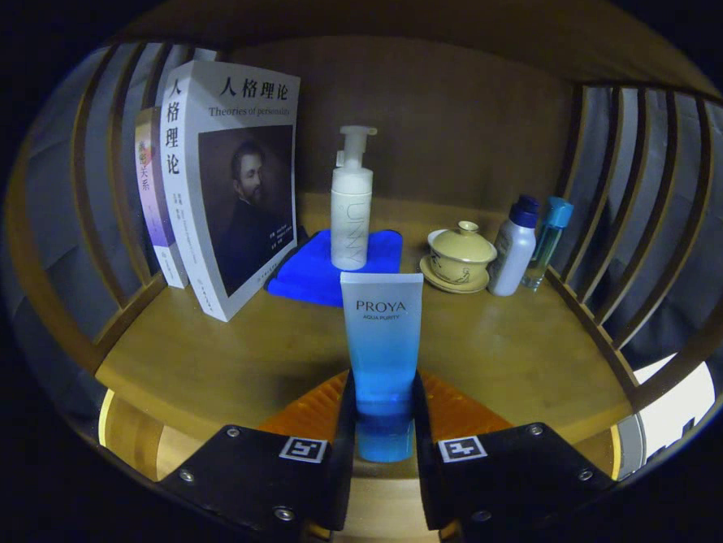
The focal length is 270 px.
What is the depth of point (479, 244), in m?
0.278
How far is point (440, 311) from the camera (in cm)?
27.2
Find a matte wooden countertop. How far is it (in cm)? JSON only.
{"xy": [197, 363], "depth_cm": 17.3}
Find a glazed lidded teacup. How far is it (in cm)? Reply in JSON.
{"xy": [459, 255], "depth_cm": 26.8}
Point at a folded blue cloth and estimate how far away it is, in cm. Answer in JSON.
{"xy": [312, 271], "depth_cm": 27.8}
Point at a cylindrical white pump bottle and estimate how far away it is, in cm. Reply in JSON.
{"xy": [351, 201], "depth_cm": 25.7}
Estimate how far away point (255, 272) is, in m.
0.261
